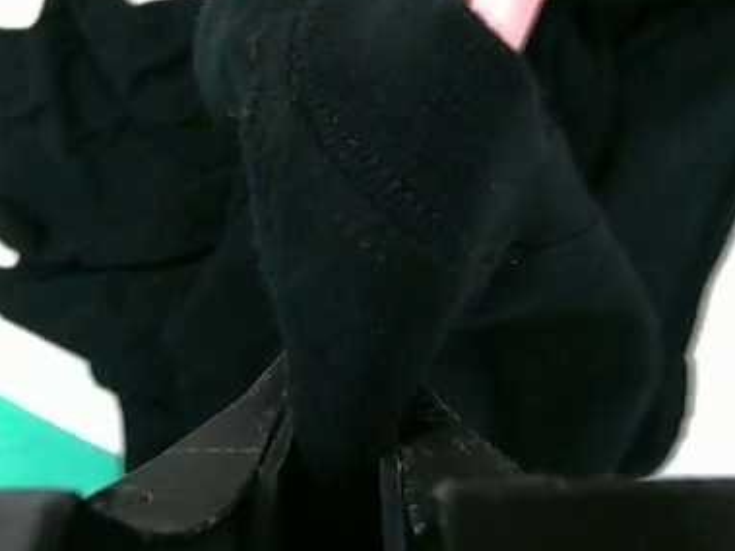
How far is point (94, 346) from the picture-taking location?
1.170 ft

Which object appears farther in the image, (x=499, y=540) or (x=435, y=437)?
(x=435, y=437)

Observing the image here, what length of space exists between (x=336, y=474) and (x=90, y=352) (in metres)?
0.292

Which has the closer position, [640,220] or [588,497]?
[588,497]

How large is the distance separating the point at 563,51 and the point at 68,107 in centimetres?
22.8

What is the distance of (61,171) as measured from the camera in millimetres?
368

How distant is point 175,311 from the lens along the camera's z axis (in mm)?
343

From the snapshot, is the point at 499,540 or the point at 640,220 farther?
the point at 640,220

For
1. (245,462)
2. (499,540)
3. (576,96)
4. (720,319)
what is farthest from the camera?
(720,319)

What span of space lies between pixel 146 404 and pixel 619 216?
0.775ft

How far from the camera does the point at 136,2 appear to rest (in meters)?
0.350

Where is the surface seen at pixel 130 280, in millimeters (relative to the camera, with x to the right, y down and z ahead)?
(-111, 2, 357)

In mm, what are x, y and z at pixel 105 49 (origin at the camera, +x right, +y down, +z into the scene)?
(-120, -103, 346)

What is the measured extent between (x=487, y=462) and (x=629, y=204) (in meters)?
0.213

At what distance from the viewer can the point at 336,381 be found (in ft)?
0.308

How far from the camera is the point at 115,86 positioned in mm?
347

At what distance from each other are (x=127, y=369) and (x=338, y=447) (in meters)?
0.285

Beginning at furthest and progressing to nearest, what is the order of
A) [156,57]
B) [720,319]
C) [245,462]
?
[156,57]
[720,319]
[245,462]

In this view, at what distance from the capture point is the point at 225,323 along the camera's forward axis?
32.9cm

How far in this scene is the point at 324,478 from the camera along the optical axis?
95 millimetres

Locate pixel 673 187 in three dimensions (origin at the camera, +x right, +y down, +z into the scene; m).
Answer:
(0.111, -0.032, 0.271)

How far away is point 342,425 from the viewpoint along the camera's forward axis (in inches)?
3.68

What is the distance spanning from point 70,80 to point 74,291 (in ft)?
0.326
